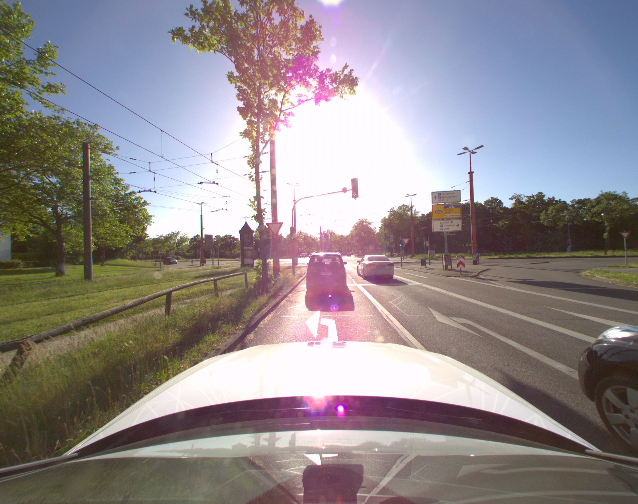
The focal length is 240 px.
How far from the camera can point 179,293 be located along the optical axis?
365 inches

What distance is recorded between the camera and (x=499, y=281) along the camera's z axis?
11689 mm

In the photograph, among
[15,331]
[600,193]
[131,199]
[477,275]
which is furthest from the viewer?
[600,193]

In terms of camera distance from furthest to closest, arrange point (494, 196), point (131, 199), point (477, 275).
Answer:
point (494, 196) → point (131, 199) → point (477, 275)

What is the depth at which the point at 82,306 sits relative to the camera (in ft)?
24.1

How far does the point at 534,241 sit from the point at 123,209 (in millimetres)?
77136

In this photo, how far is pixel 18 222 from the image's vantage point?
25.8 meters

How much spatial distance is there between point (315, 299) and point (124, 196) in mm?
27464

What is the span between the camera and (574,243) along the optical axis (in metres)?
52.2

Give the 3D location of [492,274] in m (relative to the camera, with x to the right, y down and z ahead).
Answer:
(10.66, 1.48, 15.08)

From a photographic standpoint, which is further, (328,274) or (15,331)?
(328,274)

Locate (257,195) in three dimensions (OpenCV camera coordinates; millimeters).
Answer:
(-2606, -2159, 9405)

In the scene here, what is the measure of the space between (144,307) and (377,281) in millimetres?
10119

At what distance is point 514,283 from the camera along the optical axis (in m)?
11.0

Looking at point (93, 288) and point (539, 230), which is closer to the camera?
point (93, 288)

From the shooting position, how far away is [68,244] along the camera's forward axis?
28437mm

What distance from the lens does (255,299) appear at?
720 centimetres

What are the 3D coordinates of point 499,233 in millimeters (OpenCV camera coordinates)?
(42929, -4078, 58088)

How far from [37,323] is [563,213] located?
58.9 metres

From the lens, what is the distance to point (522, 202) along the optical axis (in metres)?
58.3

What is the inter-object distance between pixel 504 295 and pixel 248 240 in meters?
24.2

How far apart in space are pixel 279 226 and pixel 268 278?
2964 millimetres

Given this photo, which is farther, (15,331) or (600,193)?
(600,193)
